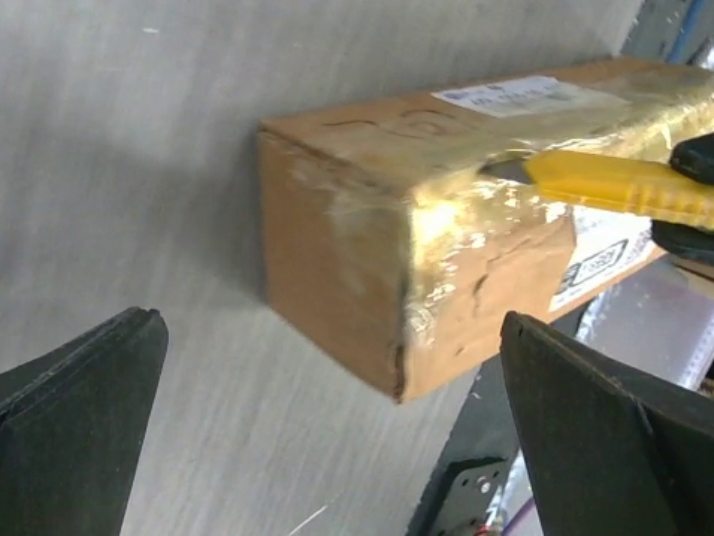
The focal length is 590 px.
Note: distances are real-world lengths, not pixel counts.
How far is pixel 584,51 from pixel 581,48? Roughly is fine. 4 mm
I want the depth gap: how far behind pixel 272,318 is pixel 495,500? Roughly is fine. 231 mm
farther from camera: pixel 581,48 than pixel 393,329? yep
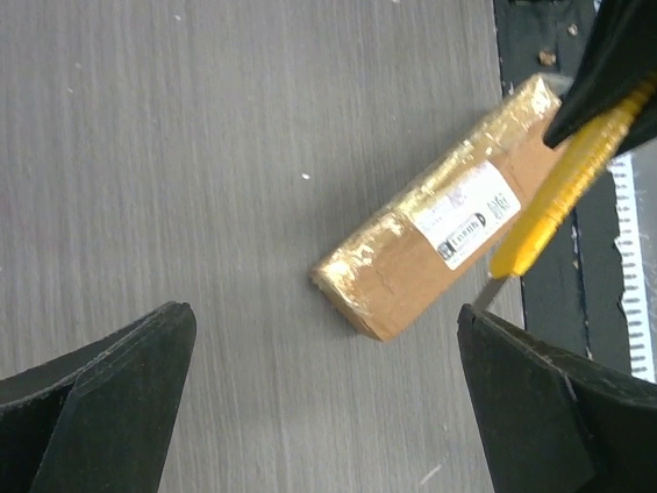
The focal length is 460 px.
How far is pixel 458,86 from pixel 469,214? Roughly is fine. 156 mm
I want the depth gap: how far behind pixel 469,214 is pixel 458,86? Roughly is fine. 92 mm
farther from camera: pixel 590,151 than pixel 261,27? nope
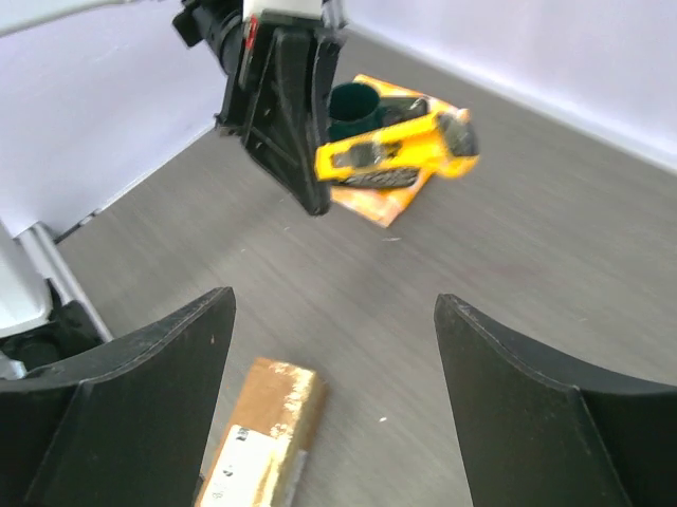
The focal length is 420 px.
How far is pixel 530,193 from pixel 367,335? Roughly is fine. 306 mm
I want the depth gap: how far behind pixel 280,370 is pixel 523,231? Roughly is fine. 116 mm
farther from camera: pixel 104,389 than pixel 278,279? nope
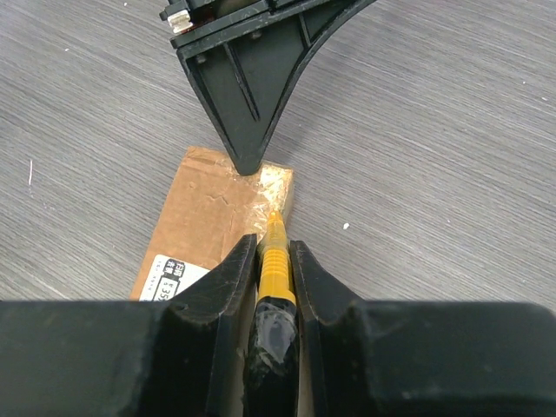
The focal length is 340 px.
How far is pixel 108,56 from pixel 481,56? Roughly is fine. 347 mm
I want the depth gap: how far behind pixel 420,319 is pixel 502,171? Roughly is fine. 246 mm
farther from camera: pixel 108,56 than pixel 109,307? yep
